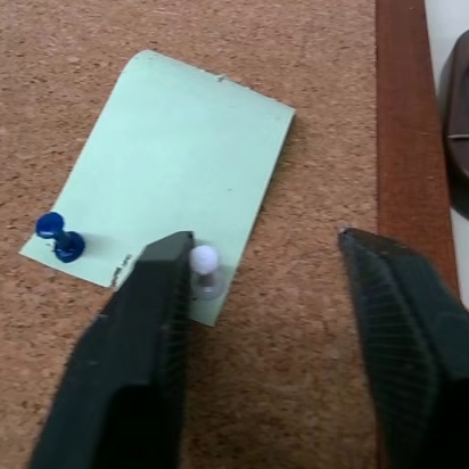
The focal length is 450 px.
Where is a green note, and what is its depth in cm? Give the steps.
Pixel: (180, 153)
Endpoints: (82, 151), (255, 215)
Apparent size = √((255 - 82)² + (215 - 151)²) = 184 px
Actual size ≈ 5.1 cm
Distance from the camera = focal length · actual size / apparent size = 450 · 5.1 / 184 = 12.5 cm
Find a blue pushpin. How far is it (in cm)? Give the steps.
Pixel: (70, 245)
Endpoints: (40, 217), (79, 256)
Apparent size = √((79 - 40)² + (256 - 217)²) = 55 px
Actual size ≈ 1.3 cm
Distance from the camera = focal length · actual size / apparent size = 450 · 1.3 / 55 = 10.6 cm
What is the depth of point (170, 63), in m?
0.131
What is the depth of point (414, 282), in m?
0.071
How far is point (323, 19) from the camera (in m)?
0.164
